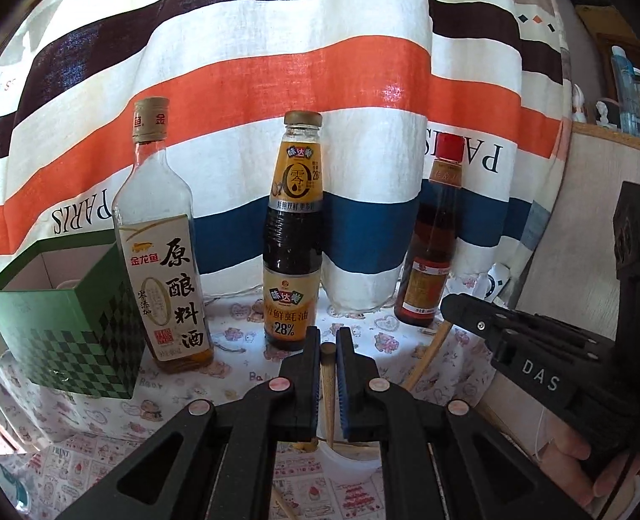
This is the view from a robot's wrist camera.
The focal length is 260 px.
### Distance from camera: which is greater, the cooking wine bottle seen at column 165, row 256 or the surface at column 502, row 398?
surface at column 502, row 398

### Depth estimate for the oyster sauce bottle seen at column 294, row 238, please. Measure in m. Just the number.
0.230

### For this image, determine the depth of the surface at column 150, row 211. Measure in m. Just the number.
0.162

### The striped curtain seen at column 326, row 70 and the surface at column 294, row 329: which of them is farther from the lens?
surface at column 294, row 329

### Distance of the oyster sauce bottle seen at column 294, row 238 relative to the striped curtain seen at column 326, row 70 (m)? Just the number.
0.157

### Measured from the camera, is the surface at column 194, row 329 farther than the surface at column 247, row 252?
no

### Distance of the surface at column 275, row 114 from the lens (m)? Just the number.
0.208

